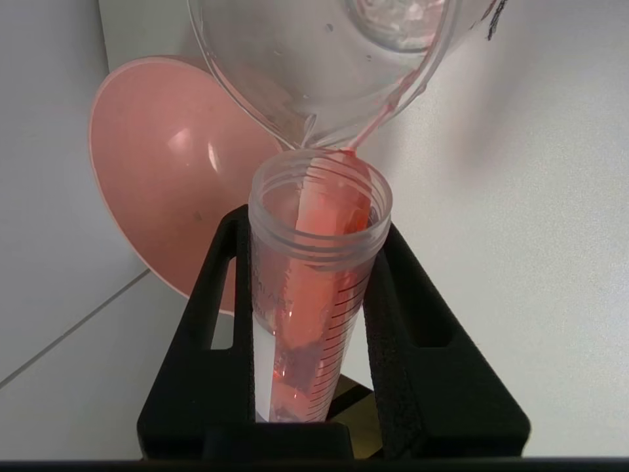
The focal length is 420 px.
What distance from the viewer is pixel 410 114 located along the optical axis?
227 mm

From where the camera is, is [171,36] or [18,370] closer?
[171,36]

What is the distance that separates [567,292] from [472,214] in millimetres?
64

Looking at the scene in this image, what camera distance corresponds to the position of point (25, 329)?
318mm

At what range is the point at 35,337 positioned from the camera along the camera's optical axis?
330 millimetres

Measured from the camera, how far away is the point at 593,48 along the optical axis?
0.593 feet

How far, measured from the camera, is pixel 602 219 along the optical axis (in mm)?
213

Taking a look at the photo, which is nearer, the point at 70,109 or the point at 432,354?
the point at 432,354

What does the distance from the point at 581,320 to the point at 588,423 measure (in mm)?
80

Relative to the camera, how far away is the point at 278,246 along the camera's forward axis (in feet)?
0.323

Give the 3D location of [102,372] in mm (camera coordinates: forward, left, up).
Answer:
(434, 229, -148)

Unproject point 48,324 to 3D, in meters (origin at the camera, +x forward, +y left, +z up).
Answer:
(0.338, 0.227, -0.076)

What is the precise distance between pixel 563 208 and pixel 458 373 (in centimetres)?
17.7

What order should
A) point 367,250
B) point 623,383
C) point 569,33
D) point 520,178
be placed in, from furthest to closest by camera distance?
point 623,383 > point 520,178 > point 569,33 > point 367,250

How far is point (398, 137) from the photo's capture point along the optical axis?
0.776 ft

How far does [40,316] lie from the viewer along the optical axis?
32.7cm

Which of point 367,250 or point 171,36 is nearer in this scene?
point 367,250

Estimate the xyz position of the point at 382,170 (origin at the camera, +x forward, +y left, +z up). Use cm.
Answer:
(25.1, -3.9, 3.8)

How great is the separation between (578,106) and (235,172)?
0.190 m

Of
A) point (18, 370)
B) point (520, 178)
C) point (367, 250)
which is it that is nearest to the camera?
point (367, 250)

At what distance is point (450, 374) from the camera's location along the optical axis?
74 millimetres

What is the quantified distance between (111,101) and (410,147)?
6.47 inches

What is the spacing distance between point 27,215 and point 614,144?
0.347m
